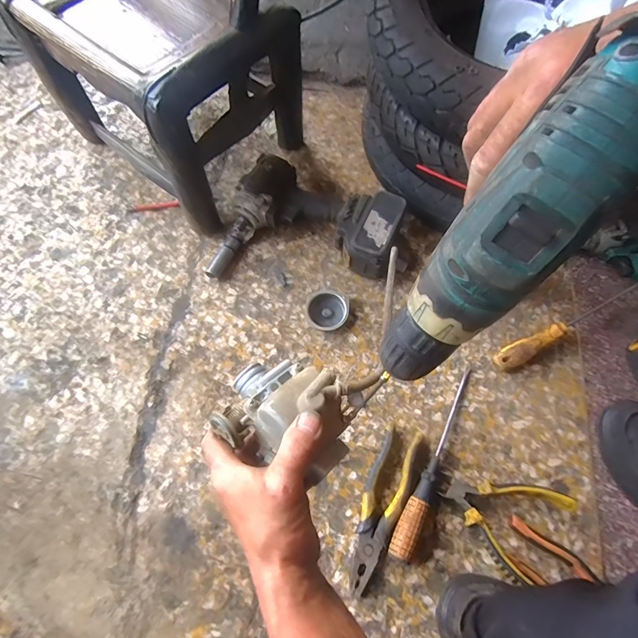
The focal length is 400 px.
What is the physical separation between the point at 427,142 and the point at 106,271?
0.501 meters

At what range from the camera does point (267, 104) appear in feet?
1.894

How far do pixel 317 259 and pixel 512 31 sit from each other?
412 millimetres

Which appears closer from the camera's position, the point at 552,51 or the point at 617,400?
the point at 552,51

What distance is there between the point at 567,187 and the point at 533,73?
0.069 metres

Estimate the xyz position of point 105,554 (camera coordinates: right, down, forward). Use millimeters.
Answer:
(-253, 279, 472)

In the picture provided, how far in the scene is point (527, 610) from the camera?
17.1 centimetres

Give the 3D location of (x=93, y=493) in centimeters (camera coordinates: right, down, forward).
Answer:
(-28.1, 21.8, 49.6)

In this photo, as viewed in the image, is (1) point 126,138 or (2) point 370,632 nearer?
(2) point 370,632

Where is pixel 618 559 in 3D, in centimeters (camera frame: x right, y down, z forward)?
(34.8, 27.9, 46.2)

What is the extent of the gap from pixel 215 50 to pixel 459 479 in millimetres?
592

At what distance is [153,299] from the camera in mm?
594

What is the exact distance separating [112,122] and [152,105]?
1.179 feet

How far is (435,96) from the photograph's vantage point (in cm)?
45.3

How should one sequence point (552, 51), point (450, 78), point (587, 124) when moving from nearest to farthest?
point (587, 124) → point (552, 51) → point (450, 78)

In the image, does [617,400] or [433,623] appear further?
[617,400]

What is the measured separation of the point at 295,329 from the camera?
1.888 ft

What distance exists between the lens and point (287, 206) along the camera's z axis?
1.943ft

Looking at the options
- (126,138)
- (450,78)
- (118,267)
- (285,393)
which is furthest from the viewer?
(126,138)

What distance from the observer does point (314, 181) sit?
0.667m

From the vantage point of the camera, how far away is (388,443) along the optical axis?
0.503 m

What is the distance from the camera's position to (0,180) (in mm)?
667

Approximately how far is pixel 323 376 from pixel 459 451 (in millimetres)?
305
